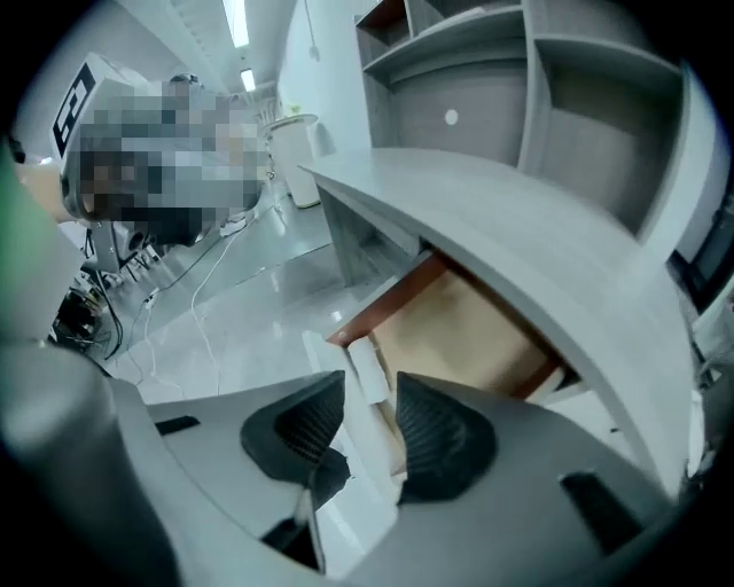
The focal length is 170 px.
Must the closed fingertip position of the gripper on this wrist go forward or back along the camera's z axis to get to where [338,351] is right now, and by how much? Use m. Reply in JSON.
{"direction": "forward", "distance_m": 0.118}

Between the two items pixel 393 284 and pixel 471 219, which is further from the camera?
pixel 393 284

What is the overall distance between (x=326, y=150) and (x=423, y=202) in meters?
1.86

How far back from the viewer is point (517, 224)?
10.2cm

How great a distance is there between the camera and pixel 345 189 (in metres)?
0.22

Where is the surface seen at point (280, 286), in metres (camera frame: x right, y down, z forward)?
(-0.505, -0.027, 0.929)

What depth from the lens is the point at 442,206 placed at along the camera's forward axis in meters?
0.13

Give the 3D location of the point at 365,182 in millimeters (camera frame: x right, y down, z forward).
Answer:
(-4, -139, 202)

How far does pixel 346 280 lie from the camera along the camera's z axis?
102.9 cm

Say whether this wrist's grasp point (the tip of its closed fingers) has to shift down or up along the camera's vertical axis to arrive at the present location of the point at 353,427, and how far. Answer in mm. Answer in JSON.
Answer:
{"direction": "down", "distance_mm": 76}

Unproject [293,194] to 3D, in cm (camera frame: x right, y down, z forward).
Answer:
(-66.3, -84.7, 133.7)

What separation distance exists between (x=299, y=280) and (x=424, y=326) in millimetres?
895

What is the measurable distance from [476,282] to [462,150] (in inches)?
18.75

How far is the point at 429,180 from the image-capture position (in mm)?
185

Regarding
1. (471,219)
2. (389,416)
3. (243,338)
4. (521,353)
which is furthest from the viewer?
(243,338)

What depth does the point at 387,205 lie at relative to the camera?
0.15 metres

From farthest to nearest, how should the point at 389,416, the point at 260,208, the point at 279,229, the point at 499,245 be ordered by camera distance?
the point at 260,208, the point at 279,229, the point at 389,416, the point at 499,245

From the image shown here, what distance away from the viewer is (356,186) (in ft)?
0.64

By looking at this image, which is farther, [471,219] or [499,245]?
[471,219]

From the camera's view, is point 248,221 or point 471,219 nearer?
point 471,219

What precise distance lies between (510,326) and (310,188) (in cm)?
165.3

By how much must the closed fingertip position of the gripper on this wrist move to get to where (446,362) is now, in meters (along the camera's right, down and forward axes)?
(0.098, 0.031, 0.077)

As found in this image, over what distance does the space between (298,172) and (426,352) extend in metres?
1.64

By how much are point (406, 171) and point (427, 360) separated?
0.27 meters

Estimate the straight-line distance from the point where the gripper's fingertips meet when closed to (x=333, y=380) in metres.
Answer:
0.02

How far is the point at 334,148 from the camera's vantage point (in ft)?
4.01

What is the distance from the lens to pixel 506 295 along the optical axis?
7.6 cm
